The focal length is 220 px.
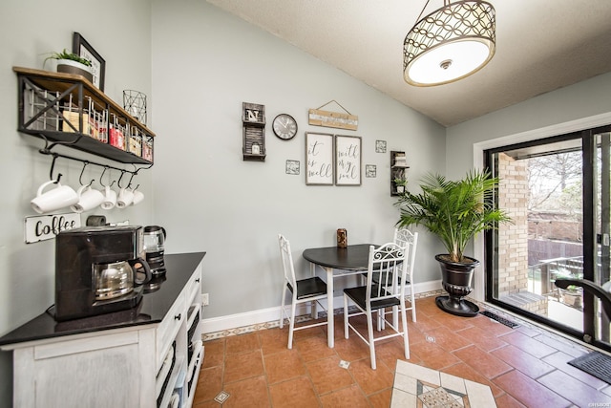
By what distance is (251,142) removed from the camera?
2.23 meters

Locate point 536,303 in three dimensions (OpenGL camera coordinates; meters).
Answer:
(2.62, -1.13, -2.46)

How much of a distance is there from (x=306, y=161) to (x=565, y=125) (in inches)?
99.3

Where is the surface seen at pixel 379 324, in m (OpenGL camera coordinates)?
(0.76, -1.23, -2.22)

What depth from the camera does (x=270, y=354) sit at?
1.88 m

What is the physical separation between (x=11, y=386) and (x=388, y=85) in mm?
3566

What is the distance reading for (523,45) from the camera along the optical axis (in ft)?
5.98

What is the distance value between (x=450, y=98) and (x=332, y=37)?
159 centimetres

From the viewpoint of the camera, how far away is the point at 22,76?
86 centimetres

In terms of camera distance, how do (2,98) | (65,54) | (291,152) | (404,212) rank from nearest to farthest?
(2,98) → (65,54) → (291,152) → (404,212)

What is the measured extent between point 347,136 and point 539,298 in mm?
2857

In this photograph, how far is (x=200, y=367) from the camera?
1.74 metres

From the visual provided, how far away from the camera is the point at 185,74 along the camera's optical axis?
2117 mm

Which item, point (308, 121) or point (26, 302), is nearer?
point (26, 302)

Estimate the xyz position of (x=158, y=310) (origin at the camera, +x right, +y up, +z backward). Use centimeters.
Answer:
(-63, -45, -93)

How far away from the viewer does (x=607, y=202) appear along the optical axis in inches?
76.4

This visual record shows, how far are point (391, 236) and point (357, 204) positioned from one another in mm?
687

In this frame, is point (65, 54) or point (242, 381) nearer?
point (65, 54)

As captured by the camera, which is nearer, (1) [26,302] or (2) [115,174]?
(1) [26,302]

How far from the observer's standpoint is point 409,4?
174cm

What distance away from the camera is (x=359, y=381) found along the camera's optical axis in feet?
5.21

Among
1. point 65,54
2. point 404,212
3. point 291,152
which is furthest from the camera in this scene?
point 404,212

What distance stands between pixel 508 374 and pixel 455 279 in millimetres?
961
